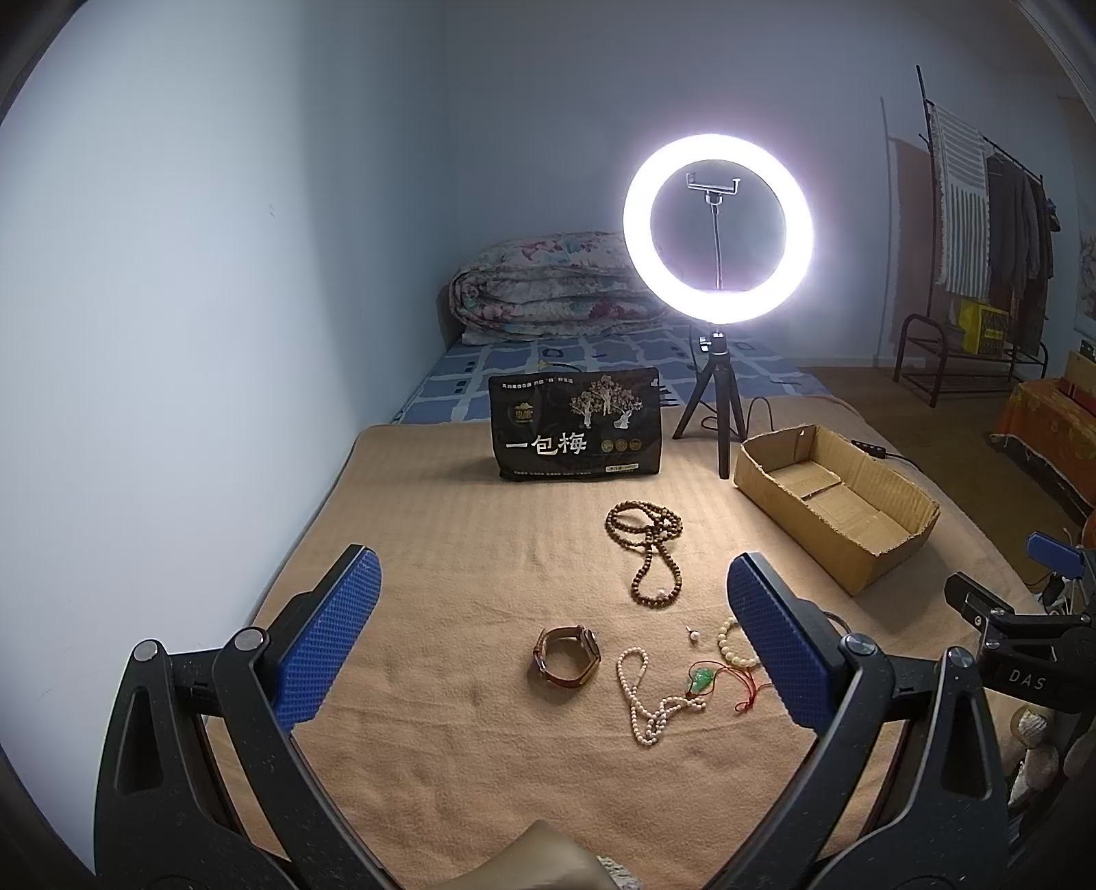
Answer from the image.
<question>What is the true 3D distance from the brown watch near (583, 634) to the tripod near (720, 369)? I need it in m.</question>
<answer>0.414 meters.</answer>
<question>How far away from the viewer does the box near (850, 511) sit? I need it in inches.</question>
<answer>17.9 inches.</answer>
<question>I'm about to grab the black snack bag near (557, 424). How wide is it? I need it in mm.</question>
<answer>147 millimeters.</answer>
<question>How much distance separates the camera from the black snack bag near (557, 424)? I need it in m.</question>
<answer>0.588 meters.</answer>
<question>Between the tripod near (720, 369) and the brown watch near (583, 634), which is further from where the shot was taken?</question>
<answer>The tripod.</answer>
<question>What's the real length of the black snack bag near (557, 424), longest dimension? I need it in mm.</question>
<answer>235 millimeters.</answer>
